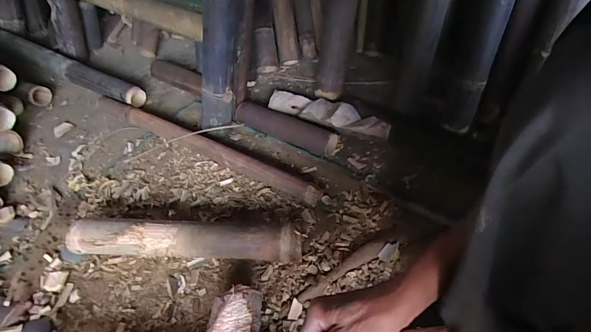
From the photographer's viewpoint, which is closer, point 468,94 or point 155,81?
point 468,94

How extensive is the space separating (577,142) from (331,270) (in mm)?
435

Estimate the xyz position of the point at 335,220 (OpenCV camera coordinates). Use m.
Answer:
(0.075, 0.101, 0.612)

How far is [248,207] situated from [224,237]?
0.380ft

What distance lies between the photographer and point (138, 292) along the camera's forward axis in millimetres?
554

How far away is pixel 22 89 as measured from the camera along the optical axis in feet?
2.842

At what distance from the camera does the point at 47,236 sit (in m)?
0.614

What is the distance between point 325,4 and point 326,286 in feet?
1.970

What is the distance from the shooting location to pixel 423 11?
674 millimetres

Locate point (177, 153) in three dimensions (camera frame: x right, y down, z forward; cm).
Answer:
(-27.5, -3.0, 76.0)

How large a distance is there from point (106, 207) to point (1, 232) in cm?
19.7

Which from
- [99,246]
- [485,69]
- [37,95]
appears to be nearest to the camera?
[99,246]

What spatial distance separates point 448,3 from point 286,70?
1.452 feet

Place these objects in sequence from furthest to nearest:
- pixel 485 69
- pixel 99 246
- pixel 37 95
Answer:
pixel 37 95 > pixel 485 69 > pixel 99 246

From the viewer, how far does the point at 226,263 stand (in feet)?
1.916

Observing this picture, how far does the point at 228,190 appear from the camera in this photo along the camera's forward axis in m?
0.684

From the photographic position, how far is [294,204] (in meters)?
0.646

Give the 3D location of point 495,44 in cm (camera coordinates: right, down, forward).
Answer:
(38.7, -23.5, 63.2)

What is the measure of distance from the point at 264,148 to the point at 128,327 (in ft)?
1.390

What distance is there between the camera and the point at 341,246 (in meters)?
0.585

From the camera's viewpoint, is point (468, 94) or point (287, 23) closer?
point (468, 94)

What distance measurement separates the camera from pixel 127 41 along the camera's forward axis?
122.1 centimetres

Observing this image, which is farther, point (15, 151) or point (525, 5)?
point (15, 151)
